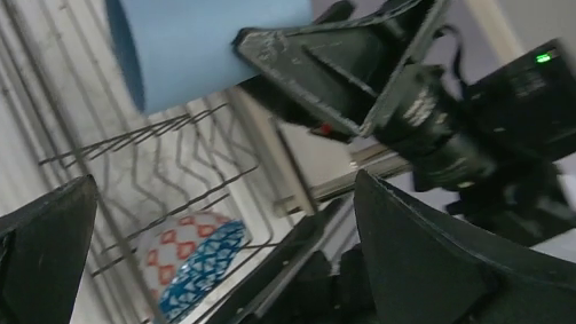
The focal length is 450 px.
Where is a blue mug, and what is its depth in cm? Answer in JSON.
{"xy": [178, 16], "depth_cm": 21.3}
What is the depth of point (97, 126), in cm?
47.7
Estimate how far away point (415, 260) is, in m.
0.100
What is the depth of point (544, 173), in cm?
30.0
